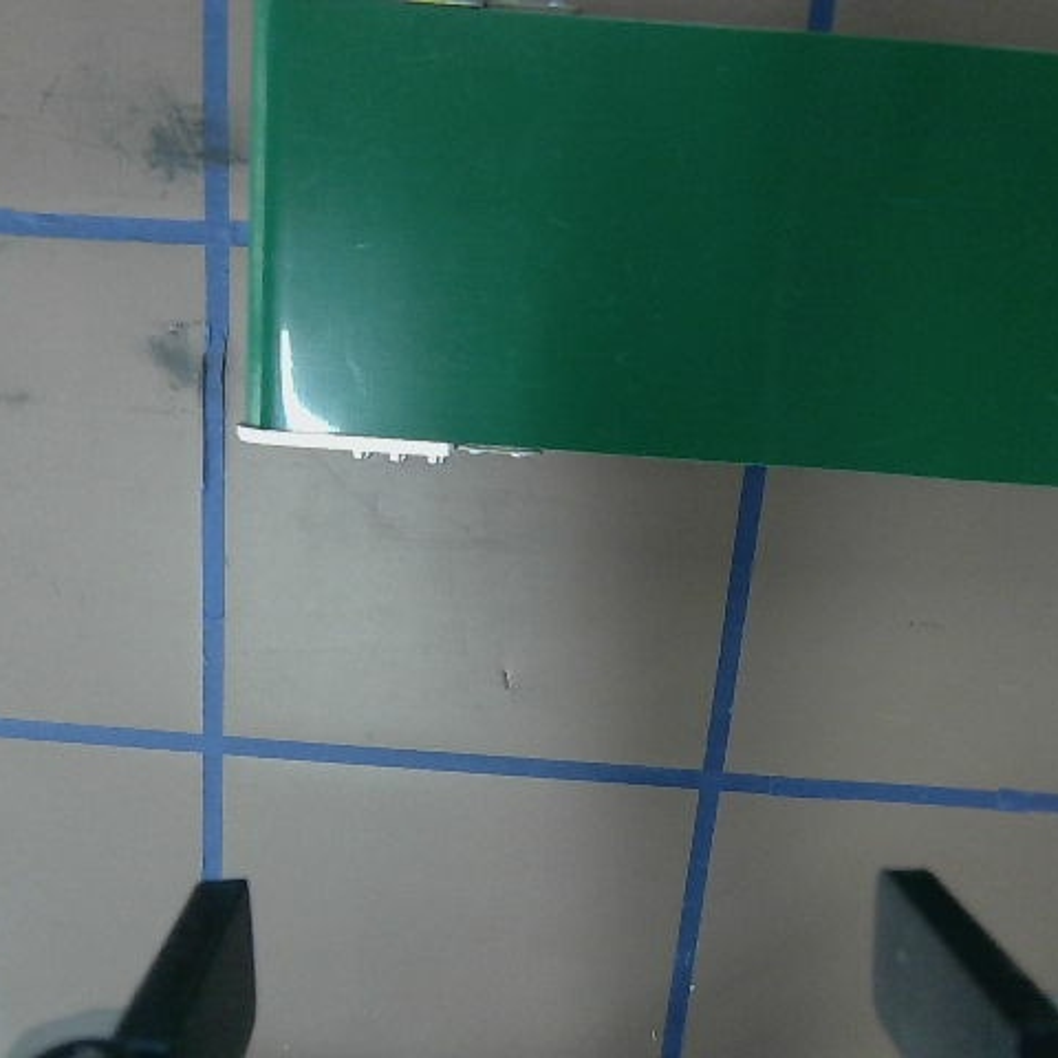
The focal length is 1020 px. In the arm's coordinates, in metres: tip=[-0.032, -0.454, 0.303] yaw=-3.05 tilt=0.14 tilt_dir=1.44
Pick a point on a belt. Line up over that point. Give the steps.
Belt: at (713, 223)
Spot straight below the gripper: (523, 497)
Offset right in the image ≈ 0.066 m
Offset up in the image ≈ 0.113 m
Image right, in the arm's axes = (cos(yaw), sin(yaw)) = (cos(-3.05), sin(-3.05)) = (-0.996, -0.091)
Image up, in the arm's axes = (-sin(yaw), cos(yaw)) = (0.091, -0.996)
Move = offset right × image right + offset up × image up = 0.066 × (-0.996, -0.091) + 0.113 × (0.091, -0.996) = (-0.055, -0.119) m
Target = tip + move = (-0.032, -0.454) + (-0.055, -0.119) = (-0.087, -0.573) m
Distance to move = √((-0.055)² + (-0.119)²) = 0.131 m
Lined up to begin with (within 0.02 m)? 0.131 ≥ 0.02, so no
